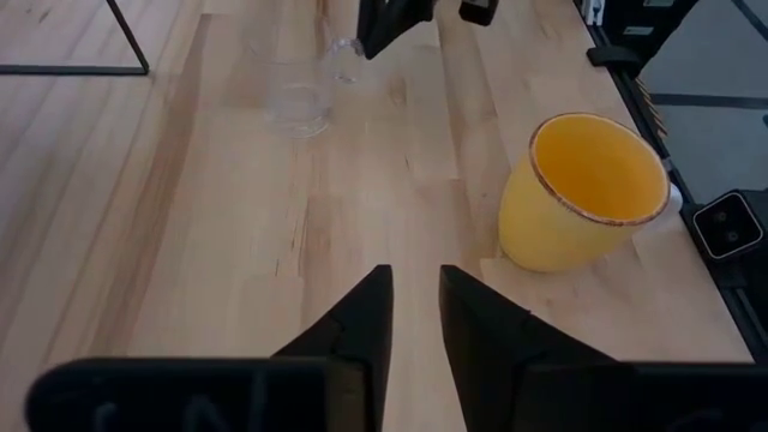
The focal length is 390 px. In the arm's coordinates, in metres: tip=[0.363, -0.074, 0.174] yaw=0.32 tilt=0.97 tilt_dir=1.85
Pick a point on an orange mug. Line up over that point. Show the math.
Orange mug: pixel (581, 191)
Going straight down, the gripper lands at: (385, 407)
Gap right in the image ≈ 0.145 m
Gap up in the image ≈ 0.142 m
Image right, in the arm's axes = (cos(yaw), sin(yaw)) = (cos(0.32), sin(0.32)) = (0.949, 0.315)
Image up, in the arm's axes = (-sin(yaw), cos(yaw)) = (-0.315, 0.949)
Move = gap right * image right + gap up * image up = 0.145 * (0.949, 0.315) + 0.142 * (-0.315, 0.949) = (0.093, 0.180) m
Target = tip + move = (0.363, -0.074) + (0.093, 0.180) = (0.456, 0.106) m
Length of the move = sqrt(0.093^2 + 0.180^2) = 0.203 m
Lined up already (within 0.02 m)? 0.203 >= 0.02, so no
